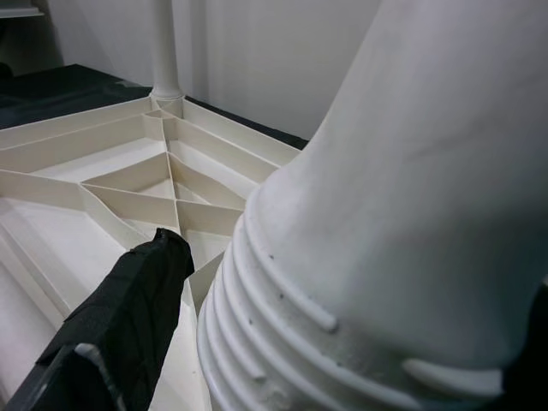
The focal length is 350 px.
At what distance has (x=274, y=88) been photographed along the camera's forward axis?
0.54 metres

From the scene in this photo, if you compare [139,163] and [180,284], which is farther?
[139,163]

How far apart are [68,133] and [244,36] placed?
0.922ft

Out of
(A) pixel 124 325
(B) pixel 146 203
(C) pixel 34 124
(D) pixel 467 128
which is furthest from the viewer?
(C) pixel 34 124

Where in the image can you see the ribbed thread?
[282,325]

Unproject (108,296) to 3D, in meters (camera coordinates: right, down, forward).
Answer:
(-0.032, 0.017, 0.066)

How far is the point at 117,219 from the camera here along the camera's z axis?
0.29 m

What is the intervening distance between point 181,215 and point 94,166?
0.16m

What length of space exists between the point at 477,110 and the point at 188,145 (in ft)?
1.35

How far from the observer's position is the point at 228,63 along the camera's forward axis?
55.5 centimetres

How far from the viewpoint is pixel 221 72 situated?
0.57 m

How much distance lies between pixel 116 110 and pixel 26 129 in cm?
10.5

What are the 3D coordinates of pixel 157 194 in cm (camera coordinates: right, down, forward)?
(-12.4, -1.1, 36.2)

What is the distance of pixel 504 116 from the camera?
0.271ft

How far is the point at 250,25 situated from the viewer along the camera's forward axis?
50.9cm

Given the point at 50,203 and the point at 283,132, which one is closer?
the point at 50,203

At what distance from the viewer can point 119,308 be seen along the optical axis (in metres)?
0.06

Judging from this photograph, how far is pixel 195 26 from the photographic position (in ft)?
1.79
